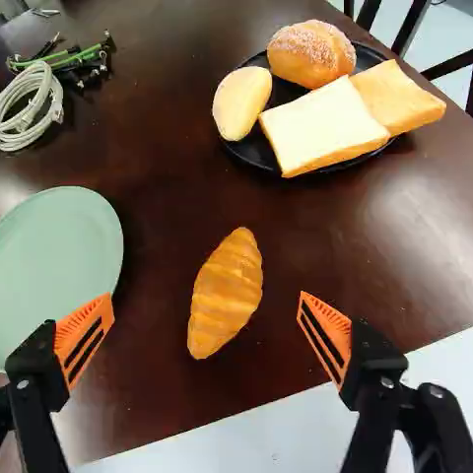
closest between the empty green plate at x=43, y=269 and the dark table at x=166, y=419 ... The dark table
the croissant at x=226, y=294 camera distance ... 22.0 cm
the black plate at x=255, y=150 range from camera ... 32.0 cm
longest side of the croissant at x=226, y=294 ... 12.8 cm
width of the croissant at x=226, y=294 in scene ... 6.7 cm
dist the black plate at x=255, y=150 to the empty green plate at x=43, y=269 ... 33.6 cm
